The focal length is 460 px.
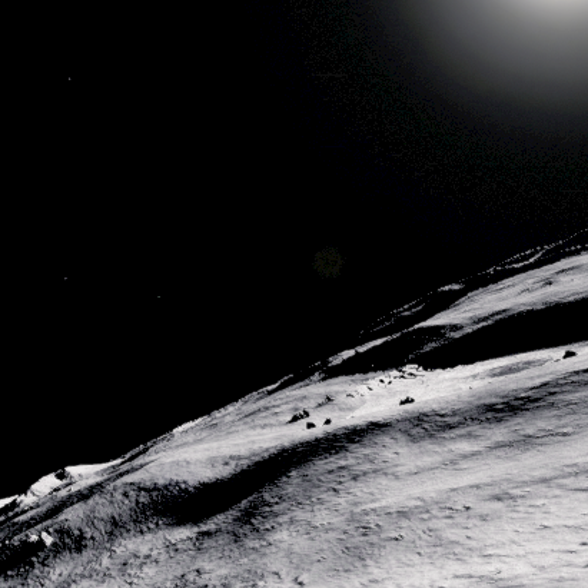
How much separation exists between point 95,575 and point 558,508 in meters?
68.9

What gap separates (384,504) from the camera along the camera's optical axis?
4373 cm

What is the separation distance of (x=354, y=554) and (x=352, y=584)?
5051 mm

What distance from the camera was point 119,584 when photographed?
57.6m

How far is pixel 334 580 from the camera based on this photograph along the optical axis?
30.9m

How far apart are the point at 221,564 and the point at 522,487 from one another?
3279 centimetres

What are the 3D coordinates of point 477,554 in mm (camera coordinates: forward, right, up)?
(26836, 11180, -16211)

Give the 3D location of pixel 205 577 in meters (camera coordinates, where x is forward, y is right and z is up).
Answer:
(45.84, -9.78, -31.47)

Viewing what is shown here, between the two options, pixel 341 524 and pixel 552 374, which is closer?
pixel 341 524

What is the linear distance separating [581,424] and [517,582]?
3496 cm

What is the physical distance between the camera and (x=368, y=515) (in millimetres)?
41472

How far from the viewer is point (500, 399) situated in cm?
7003

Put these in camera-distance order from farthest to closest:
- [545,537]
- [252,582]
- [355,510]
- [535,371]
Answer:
1. [535,371]
2. [355,510]
3. [252,582]
4. [545,537]

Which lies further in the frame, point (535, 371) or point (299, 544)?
point (535, 371)

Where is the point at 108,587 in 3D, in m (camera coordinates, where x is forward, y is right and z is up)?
(57.95, -26.38, -41.90)

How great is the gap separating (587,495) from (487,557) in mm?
8737

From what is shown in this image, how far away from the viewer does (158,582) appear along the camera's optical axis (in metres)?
52.2

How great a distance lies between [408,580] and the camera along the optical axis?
2666 cm

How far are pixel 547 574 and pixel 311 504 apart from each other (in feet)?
124

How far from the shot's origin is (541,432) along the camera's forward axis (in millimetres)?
51799

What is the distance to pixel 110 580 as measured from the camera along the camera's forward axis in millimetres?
60689

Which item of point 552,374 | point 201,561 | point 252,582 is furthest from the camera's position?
point 552,374

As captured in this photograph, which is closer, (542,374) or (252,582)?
(252,582)
